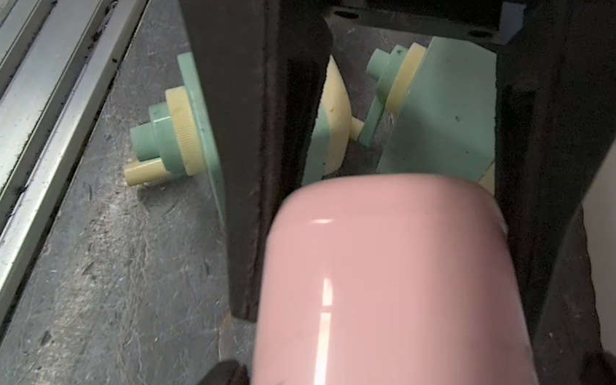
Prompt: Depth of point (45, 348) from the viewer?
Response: 0.248 metres.

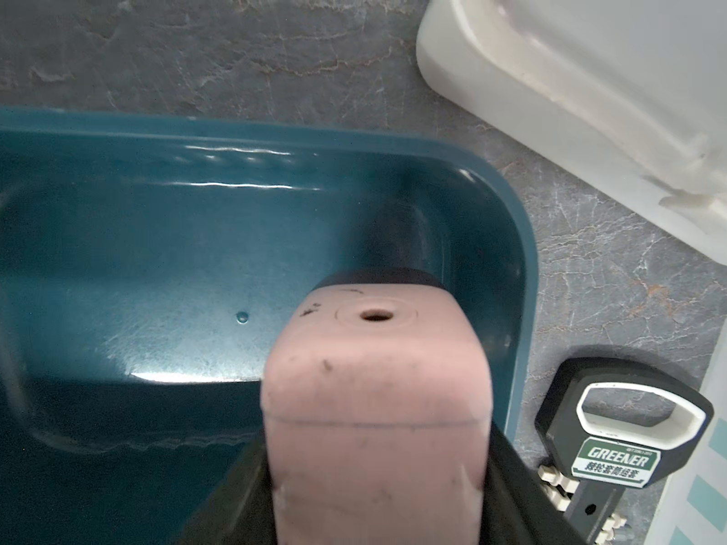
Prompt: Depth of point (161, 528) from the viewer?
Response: 0.144 metres.

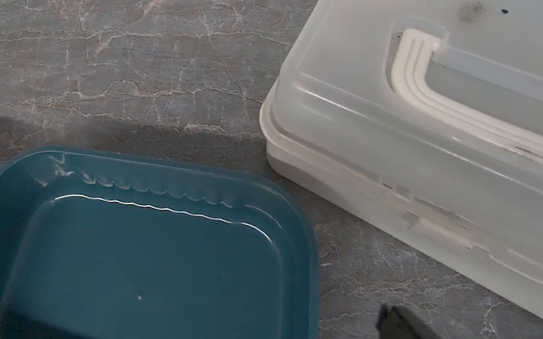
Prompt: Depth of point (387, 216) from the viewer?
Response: 0.313 metres.

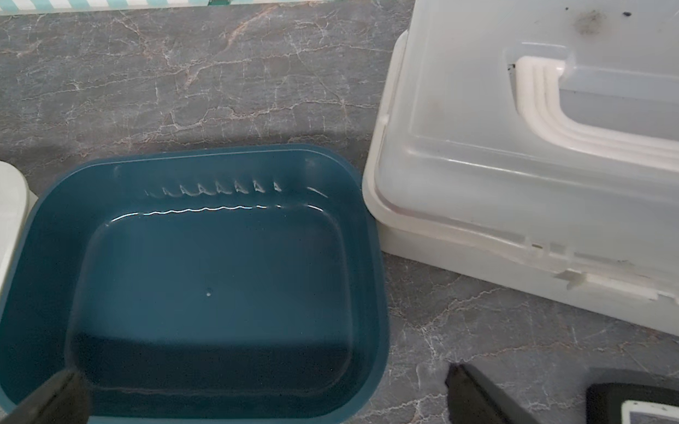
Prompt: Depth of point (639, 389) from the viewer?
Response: 0.265 metres.

